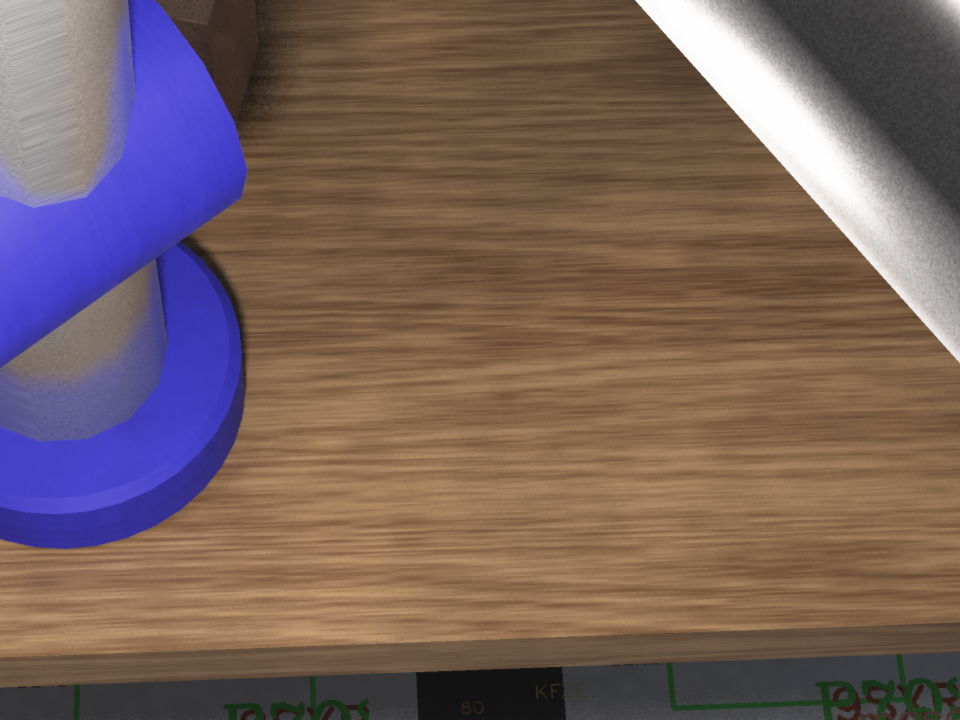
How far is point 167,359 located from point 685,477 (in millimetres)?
192

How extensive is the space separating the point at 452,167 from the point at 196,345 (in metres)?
0.142

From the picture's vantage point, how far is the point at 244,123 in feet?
3.341

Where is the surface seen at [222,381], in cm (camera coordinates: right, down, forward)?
(-9.1, 0.8, 91.9)

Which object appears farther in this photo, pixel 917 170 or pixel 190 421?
pixel 190 421

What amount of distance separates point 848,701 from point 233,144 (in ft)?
2.835

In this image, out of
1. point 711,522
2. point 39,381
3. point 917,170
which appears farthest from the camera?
point 711,522

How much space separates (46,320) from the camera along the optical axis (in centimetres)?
80.3

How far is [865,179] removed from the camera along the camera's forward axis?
335 mm

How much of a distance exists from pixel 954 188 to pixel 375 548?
61.7 cm

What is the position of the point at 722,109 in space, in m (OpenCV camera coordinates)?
(0.096, -0.099, 1.029)

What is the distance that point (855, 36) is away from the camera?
32.6cm

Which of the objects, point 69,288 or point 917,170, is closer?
point 917,170

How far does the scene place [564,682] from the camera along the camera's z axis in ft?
5.169

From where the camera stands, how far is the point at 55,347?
851 millimetres

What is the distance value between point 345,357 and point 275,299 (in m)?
0.037

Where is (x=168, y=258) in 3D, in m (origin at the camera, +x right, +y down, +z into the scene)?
(-0.113, -0.037, 0.944)

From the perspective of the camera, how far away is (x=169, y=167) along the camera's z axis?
799 millimetres

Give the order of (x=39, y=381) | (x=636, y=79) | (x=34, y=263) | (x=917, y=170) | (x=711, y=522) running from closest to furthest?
(x=917, y=170) < (x=34, y=263) < (x=39, y=381) < (x=711, y=522) < (x=636, y=79)

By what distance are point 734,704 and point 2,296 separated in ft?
2.878

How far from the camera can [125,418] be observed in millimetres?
908

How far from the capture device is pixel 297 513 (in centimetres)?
93.2
